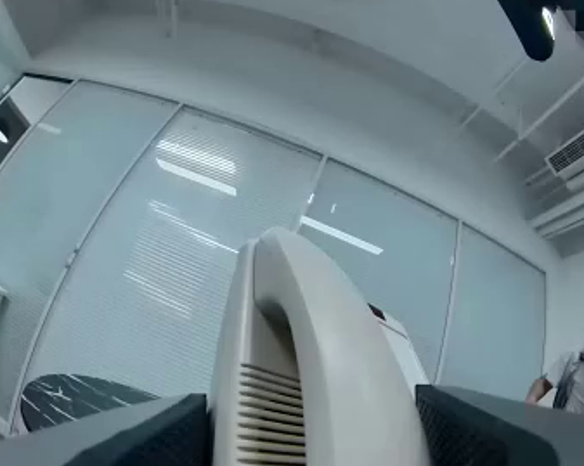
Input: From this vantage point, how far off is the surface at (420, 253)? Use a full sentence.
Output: The camera's distance to the surface at (420, 253) comes out to 148 cm.
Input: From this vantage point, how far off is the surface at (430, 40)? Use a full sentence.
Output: The camera's distance to the surface at (430, 40) comes out to 152 cm.
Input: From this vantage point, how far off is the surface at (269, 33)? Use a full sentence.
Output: The camera's distance to the surface at (269, 33) comes out to 210 cm.
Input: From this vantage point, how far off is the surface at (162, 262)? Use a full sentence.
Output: The camera's distance to the surface at (162, 262) comes out to 126 cm.
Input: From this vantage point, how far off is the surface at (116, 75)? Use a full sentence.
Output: The camera's distance to the surface at (116, 75) comes out to 172 cm.
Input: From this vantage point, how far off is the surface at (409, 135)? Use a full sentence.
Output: The camera's distance to the surface at (409, 135) comes out to 187 cm.
